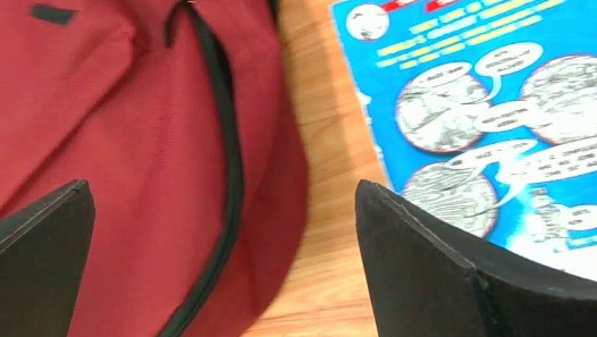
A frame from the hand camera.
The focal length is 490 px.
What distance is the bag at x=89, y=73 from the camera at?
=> 11.6 inches
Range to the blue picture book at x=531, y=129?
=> 10.5 inches
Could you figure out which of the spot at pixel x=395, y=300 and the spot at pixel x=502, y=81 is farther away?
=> The spot at pixel x=502, y=81
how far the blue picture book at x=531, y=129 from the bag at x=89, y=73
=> 10.1 inches
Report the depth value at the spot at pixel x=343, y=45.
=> 11.4 inches
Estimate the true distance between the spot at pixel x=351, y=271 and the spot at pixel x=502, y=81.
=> 5.6 inches
